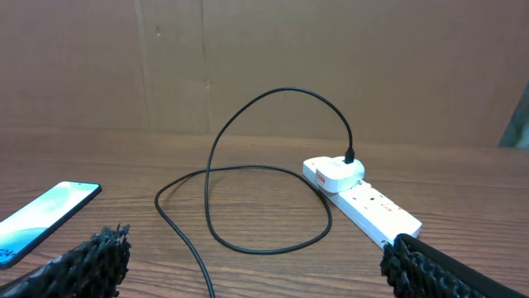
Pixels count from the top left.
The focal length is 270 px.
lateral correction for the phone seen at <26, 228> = Left
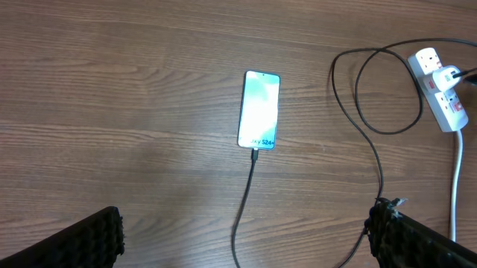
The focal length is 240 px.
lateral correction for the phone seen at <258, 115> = Right
